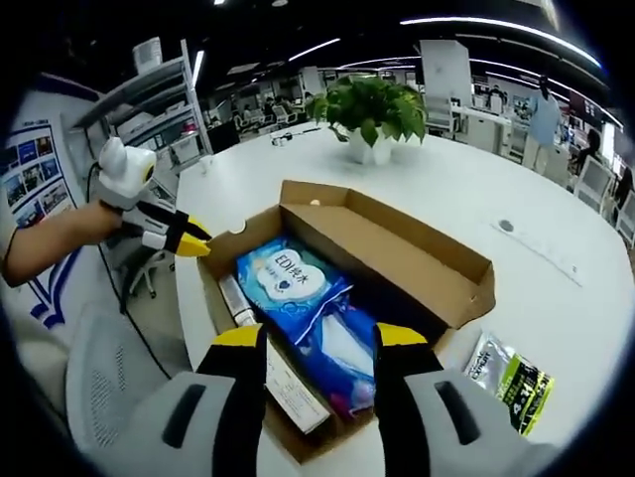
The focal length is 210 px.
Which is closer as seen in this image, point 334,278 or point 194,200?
point 334,278

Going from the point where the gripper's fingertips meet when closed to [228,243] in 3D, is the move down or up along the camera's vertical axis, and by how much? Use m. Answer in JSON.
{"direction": "up", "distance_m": 0.041}

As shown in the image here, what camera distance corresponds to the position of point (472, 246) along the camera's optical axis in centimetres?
29.4

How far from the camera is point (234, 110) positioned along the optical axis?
4977 mm

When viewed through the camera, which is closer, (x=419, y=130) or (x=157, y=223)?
(x=157, y=223)

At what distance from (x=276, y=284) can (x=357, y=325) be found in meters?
0.117

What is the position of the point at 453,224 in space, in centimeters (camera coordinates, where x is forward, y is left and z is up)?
(34.8, -26.5, 2.1)

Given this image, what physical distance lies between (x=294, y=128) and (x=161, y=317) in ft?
5.934

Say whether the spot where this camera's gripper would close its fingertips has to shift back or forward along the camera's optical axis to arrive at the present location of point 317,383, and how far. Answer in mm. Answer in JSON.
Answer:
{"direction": "forward", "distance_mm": 28}

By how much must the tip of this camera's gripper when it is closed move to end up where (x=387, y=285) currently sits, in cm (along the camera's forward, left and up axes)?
(5.5, -5.3, 0.8)

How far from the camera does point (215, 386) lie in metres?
0.051

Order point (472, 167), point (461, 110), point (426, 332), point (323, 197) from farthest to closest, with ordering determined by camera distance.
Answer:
point (461, 110) → point (472, 167) → point (323, 197) → point (426, 332)

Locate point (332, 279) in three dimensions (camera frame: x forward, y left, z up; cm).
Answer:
(24.4, -1.7, -5.3)

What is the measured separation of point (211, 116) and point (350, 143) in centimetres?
601.9

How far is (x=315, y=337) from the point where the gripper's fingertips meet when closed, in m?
0.072

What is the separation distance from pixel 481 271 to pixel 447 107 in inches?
127.19

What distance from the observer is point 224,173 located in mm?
863

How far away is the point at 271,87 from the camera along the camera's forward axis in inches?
197.23

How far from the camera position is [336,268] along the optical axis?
0.249m

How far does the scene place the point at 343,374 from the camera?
0.148m

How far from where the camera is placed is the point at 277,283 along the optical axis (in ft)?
0.855

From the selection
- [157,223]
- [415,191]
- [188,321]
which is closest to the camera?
[157,223]

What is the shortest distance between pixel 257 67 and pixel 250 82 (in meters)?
0.562

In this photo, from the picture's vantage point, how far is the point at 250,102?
16.605ft

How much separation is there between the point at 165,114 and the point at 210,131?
1.101m

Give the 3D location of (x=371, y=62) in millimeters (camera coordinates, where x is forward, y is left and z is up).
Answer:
(4398, -1545, 5010)

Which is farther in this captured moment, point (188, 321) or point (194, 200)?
point (194, 200)
